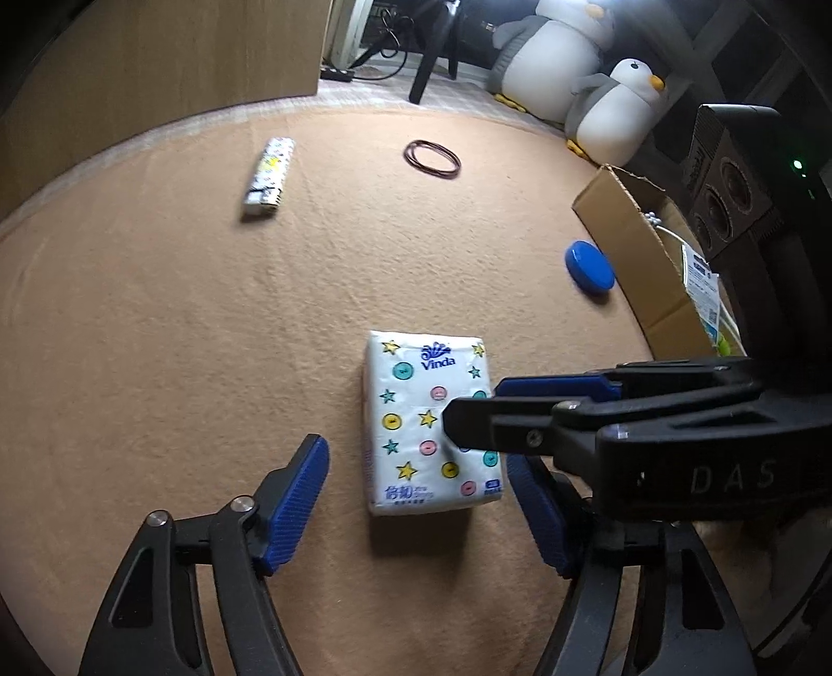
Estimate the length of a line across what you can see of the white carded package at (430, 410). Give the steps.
True size ≈ 7.2 cm
Edge pixels: (427, 335), (435, 511)
Size in the image = √((435 - 427)² + (511 - 335)²) = 176 px
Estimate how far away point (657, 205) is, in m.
0.301
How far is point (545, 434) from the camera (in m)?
0.081
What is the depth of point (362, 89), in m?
0.276
